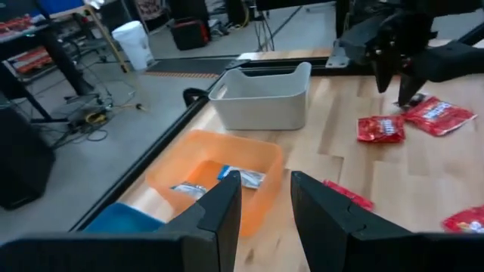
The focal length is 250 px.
Along the horizontal axis of the image, is the blue tray at column 119, row 219 left or right of the orange tray at column 207, row 150?

left

Is the red candy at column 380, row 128 too far for the gripper's fingertips, given they can travel 190 mm at most? Reply YES or NO.

YES

Which way does the orange tray at column 207, row 150 have to go in the picture to reach the blue tray at column 119, row 219? Up or down?

down

